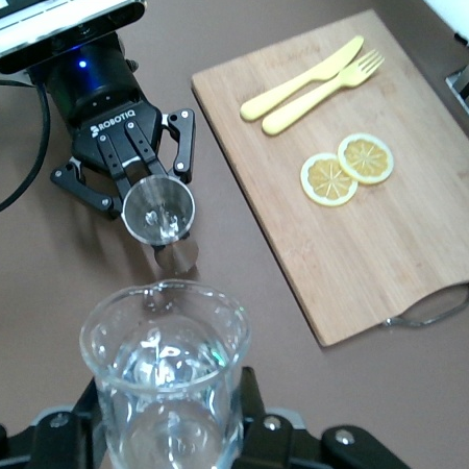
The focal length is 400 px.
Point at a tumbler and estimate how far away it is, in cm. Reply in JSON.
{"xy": [166, 390], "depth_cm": 11.4}
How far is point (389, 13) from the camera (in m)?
0.494
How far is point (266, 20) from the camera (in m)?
0.501
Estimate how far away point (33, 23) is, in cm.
26.1
